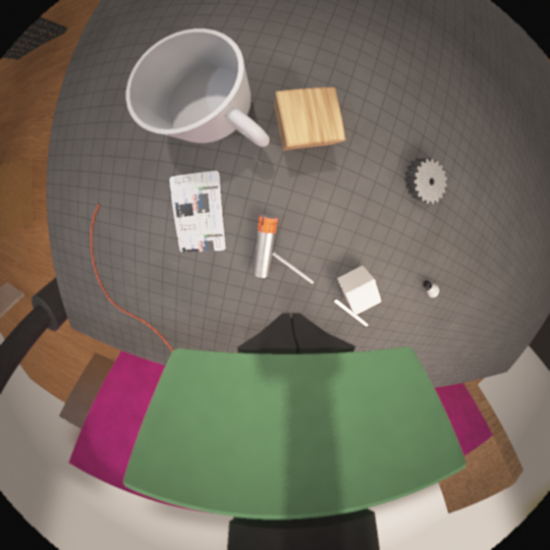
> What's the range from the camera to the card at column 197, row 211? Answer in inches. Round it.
8 in, roughly.
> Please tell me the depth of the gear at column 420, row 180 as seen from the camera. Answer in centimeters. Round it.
That's 18 cm.
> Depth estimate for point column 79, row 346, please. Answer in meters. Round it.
1.45 m from the camera.
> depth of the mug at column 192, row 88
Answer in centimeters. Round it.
The camera is 15 cm from the mug at column 192, row 88.
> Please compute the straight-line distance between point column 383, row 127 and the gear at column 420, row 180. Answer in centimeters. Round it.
Looks like 7 cm.
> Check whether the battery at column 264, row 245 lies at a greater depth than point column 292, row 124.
yep
